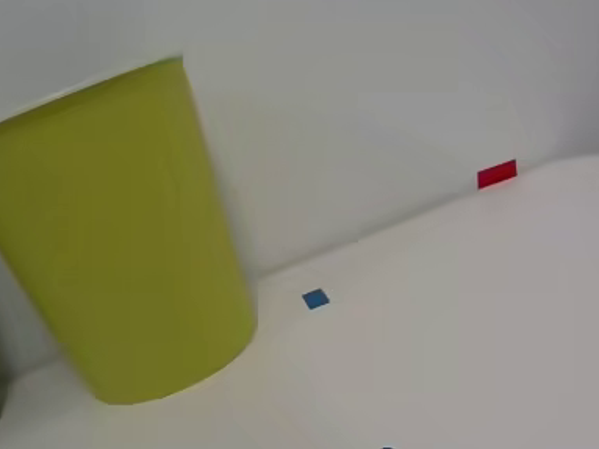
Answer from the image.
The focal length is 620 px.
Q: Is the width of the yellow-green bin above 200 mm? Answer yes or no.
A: No.
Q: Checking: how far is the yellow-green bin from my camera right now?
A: 429 mm.
